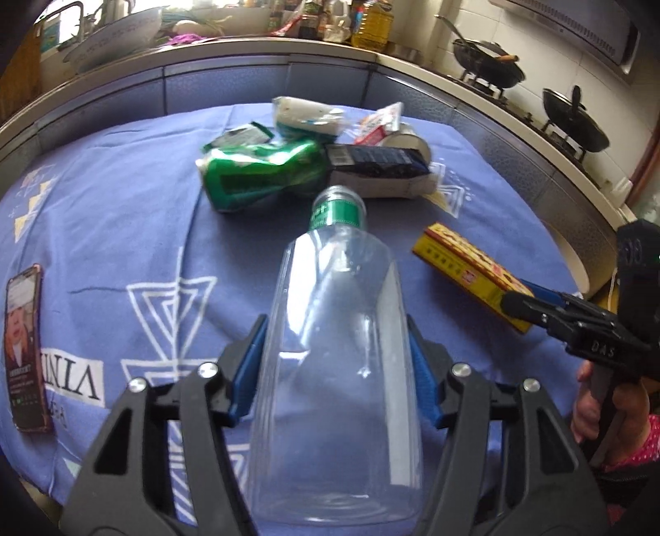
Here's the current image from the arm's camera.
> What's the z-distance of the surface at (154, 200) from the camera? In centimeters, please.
It's roughly 20.7 cm from the lens.
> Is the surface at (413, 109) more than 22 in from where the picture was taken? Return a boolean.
true
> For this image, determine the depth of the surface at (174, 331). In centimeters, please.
About 14.6 cm.
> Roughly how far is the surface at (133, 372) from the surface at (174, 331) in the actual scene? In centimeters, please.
Roughly 4.6 cm.
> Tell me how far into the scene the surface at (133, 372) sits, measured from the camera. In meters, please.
Estimated at 0.120 m.
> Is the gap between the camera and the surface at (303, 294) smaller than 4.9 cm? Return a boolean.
false
